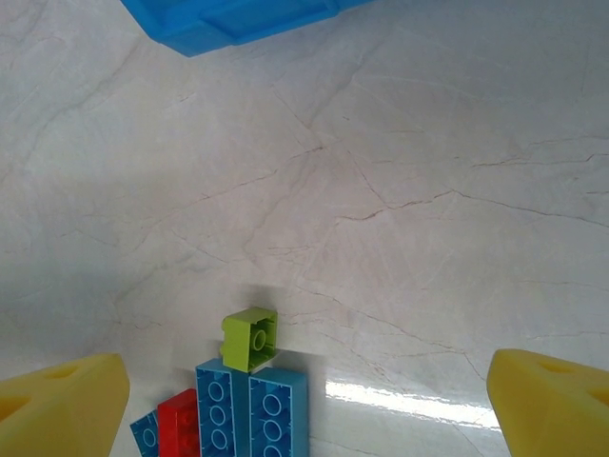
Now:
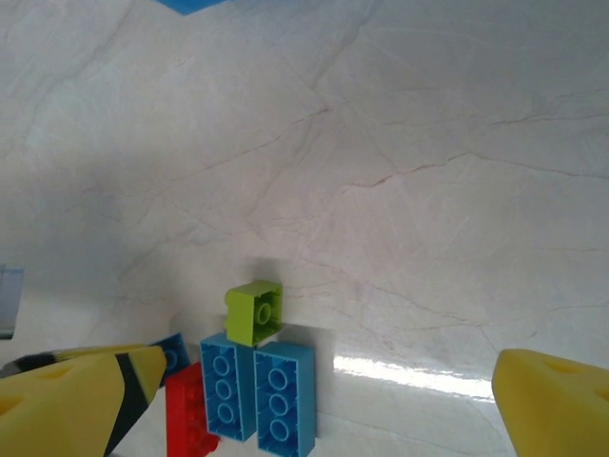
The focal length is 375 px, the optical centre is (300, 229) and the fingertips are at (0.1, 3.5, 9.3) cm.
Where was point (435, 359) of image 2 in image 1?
[423, 385]
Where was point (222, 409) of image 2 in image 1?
[216, 435]
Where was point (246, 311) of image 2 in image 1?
[242, 337]
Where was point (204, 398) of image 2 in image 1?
[197, 424]
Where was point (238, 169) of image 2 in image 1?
[236, 200]
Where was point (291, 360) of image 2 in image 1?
[285, 386]
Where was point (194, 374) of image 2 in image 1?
[187, 399]
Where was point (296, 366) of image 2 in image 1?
[290, 391]
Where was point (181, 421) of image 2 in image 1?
[174, 446]
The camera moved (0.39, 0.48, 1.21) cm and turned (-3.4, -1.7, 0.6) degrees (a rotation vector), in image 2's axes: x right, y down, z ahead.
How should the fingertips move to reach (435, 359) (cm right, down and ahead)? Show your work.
Match in image 1: (423, 385)
Lens distortion: small
Corrected for the turn = (423, 385) rotated by (3.4, 1.7, -0.6) degrees = (434, 360)
Parallax in x = 434 - 435 = -1 px, too small to triangulate
Depth ≈ 19.7 cm
Right of the camera = (x - centre x) · depth / focal length = (435 - 300) · 19.7 / 375 = 7.1 cm
Down from the camera = (y - centre y) · depth / focal length = (359 - 229) · 19.7 / 375 = 6.8 cm
From the fingertips = (right, down, depth) - fingertips = (7.1, 6.8, 19.7) - (0.1, 3.5, 9.3) = (7.0, 3.3, 10.4) cm
If I closed now, would that point be between the fingertips? no
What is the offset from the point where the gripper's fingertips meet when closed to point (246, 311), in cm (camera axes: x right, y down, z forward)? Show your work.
Match in image 1: (242, 337)
Lens distortion: small, but the parallax is too slight for a reliable depth
Depth ≈ 21.8 cm
Right of the camera = (x - centre x) · depth / focal length = (246 - 300) · 21.8 / 375 = -3.1 cm
Down from the camera = (y - centre y) · depth / focal length = (311 - 229) · 21.8 / 375 = 4.8 cm
From the fingertips = (right, down, depth) - fingertips = (-3.1, 4.8, 21.8) - (0.1, 3.5, 9.3) = (-3.2, 1.3, 12.5) cm
If I closed now, would that point be between the fingertips? no
